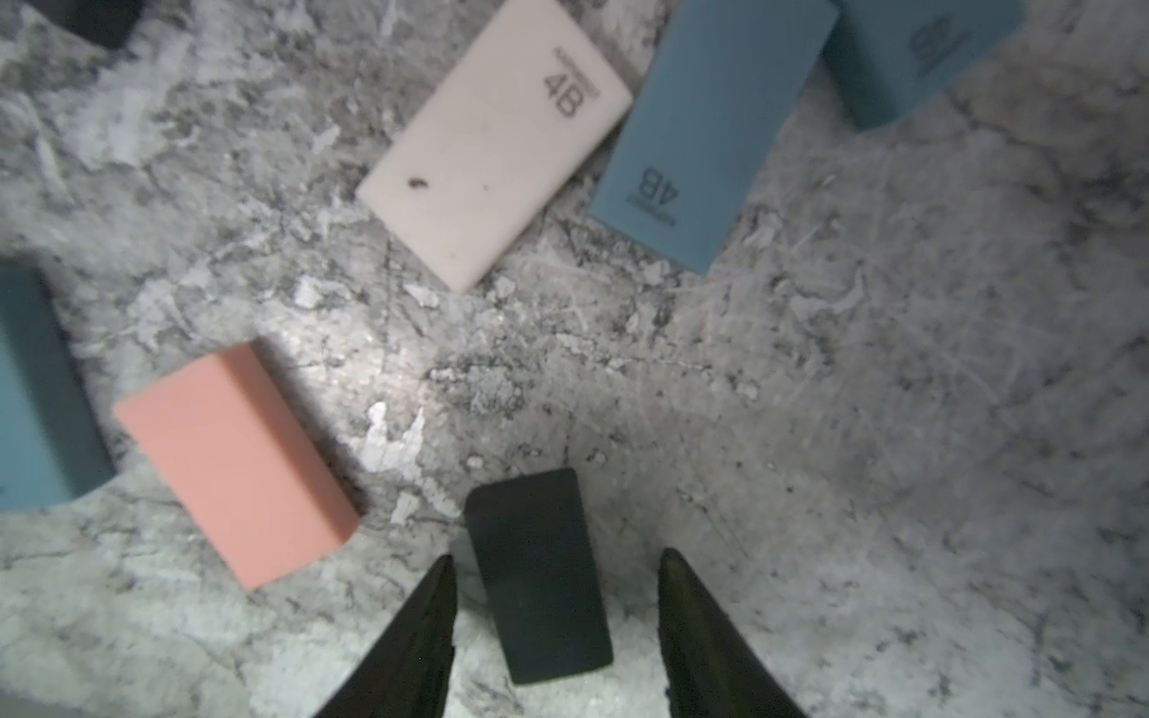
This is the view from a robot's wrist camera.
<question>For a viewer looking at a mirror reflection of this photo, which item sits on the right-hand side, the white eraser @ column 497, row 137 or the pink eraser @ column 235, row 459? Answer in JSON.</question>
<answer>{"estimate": "the pink eraser"}</answer>
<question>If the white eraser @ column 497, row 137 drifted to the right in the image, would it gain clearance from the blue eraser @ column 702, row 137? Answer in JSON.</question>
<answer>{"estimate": "no"}</answer>
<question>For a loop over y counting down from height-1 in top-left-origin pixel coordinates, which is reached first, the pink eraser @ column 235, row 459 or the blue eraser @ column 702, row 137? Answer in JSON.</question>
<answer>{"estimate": "the pink eraser"}</answer>
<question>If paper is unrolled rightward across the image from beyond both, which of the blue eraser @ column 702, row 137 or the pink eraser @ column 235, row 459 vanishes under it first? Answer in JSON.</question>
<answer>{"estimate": "the pink eraser"}</answer>
